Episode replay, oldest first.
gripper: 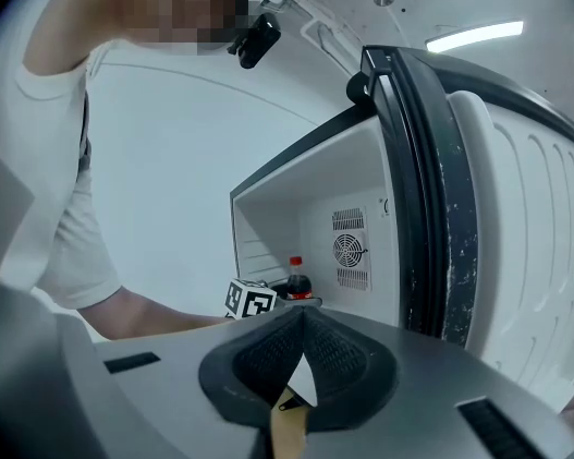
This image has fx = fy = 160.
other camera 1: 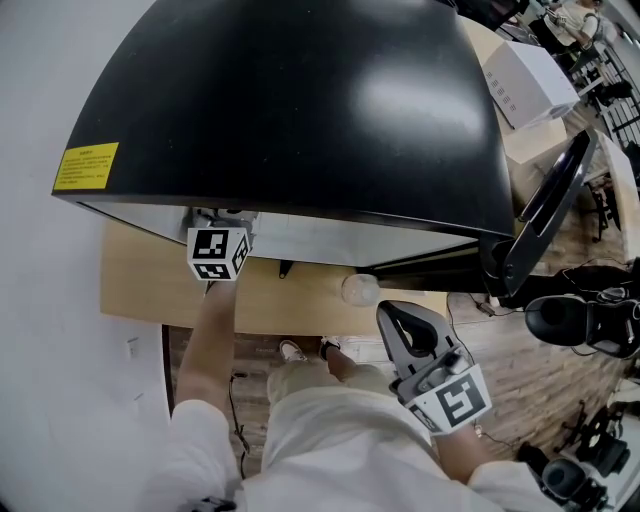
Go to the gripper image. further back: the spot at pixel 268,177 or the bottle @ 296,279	the bottle @ 296,279
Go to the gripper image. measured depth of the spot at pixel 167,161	697 millimetres
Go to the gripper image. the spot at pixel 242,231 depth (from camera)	423 millimetres
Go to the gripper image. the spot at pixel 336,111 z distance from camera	1681 millimetres
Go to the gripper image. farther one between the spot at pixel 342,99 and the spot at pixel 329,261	the spot at pixel 342,99
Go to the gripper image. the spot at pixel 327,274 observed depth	455 millimetres
